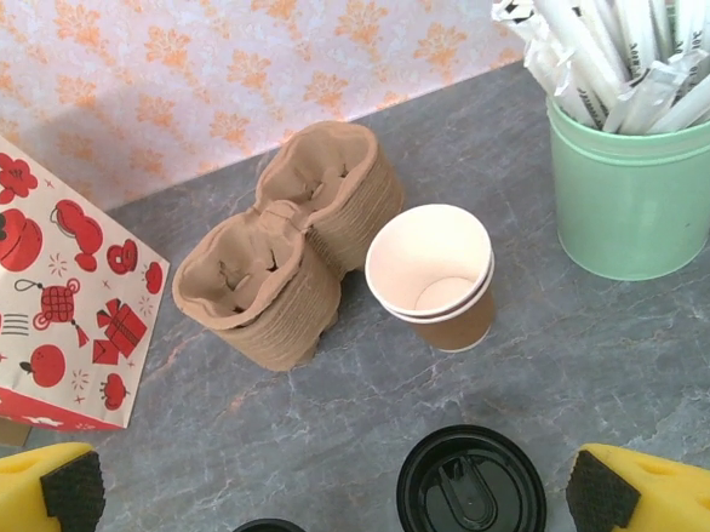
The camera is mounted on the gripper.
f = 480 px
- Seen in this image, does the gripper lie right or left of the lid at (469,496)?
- Left
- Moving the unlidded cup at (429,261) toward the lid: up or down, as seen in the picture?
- Down
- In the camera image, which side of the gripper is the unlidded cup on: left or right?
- Right
